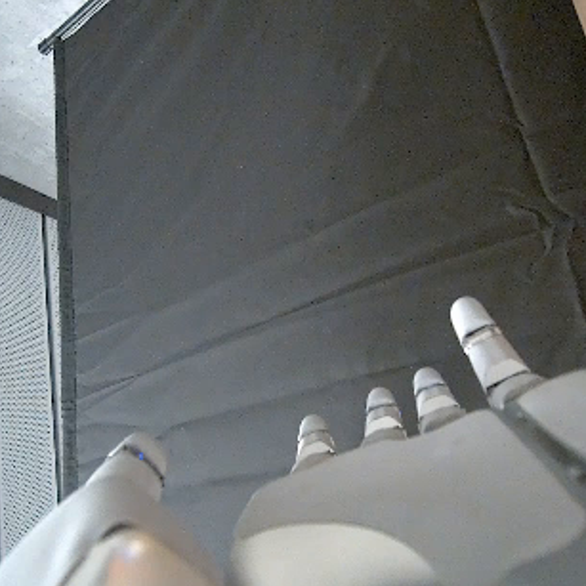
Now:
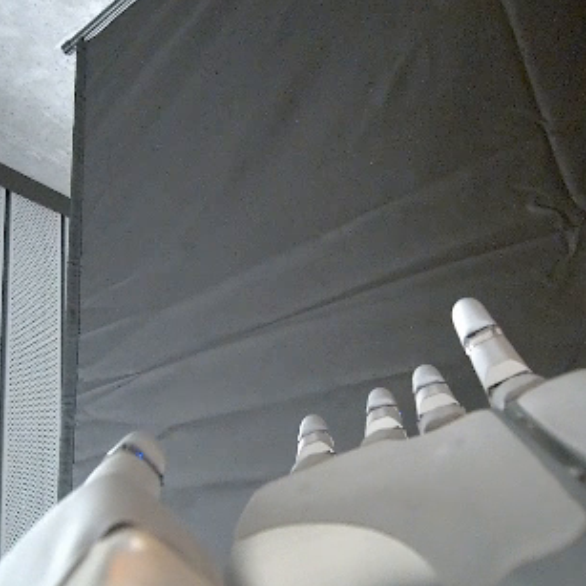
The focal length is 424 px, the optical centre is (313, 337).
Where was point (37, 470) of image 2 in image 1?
[34, 472]
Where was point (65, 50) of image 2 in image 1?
[41, 49]
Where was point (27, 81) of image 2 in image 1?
[1, 79]
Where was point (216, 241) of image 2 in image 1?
[207, 244]
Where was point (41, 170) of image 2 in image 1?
[18, 170]
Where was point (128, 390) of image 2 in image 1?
[127, 393]
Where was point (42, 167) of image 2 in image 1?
[20, 166]
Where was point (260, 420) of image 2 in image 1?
[259, 418]
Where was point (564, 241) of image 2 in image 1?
[540, 239]
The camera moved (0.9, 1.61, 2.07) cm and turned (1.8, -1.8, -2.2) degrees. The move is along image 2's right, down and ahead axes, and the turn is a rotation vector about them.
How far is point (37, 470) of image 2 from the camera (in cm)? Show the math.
Match in image 1: (34, 472)
Lens distortion: small, but non-square pixels can throw off triangulation
Estimated depth ≈ 125.7 cm
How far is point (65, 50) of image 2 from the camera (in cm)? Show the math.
Match in image 1: (41, 49)
Lens distortion: small, but non-square pixels can throw off triangulation
Estimated depth ≈ 96.7 cm
